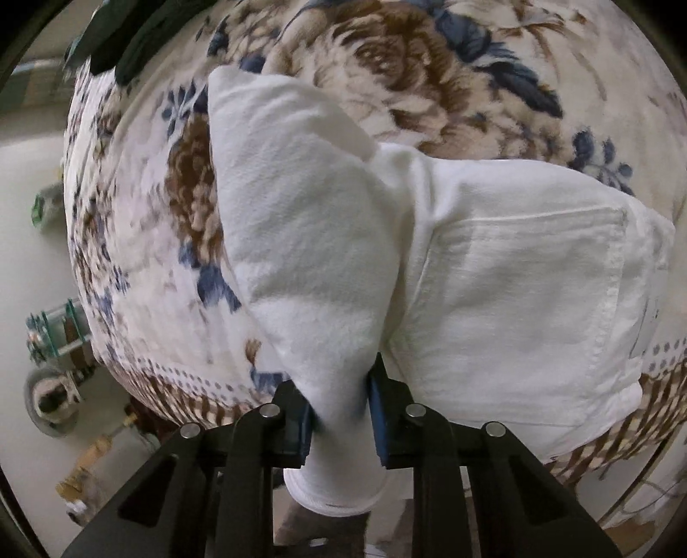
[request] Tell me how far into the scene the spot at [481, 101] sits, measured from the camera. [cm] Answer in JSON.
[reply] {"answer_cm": 14}
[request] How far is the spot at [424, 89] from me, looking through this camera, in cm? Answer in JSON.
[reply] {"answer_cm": 15}
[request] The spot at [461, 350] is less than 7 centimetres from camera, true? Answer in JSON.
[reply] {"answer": false}
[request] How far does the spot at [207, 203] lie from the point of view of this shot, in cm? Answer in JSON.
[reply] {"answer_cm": 27}
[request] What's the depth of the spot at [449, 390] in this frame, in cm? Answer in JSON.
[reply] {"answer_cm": 17}
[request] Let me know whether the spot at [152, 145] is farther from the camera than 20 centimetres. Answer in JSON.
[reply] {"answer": true}
